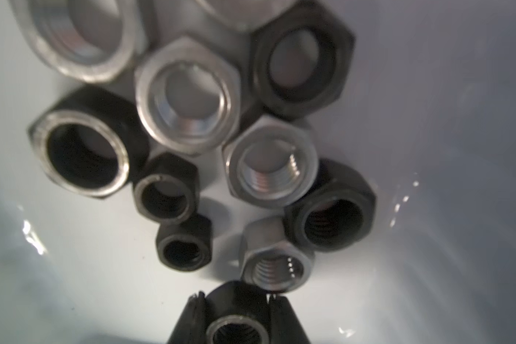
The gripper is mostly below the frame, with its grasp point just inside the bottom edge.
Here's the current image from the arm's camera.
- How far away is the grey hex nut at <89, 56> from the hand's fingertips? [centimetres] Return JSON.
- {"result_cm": 9.2}
